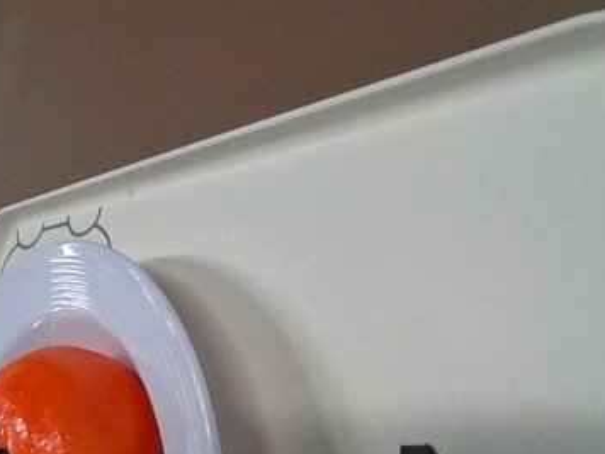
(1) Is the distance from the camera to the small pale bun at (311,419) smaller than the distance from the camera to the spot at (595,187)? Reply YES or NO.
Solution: I can't tell, because I don't see any small pale bun.
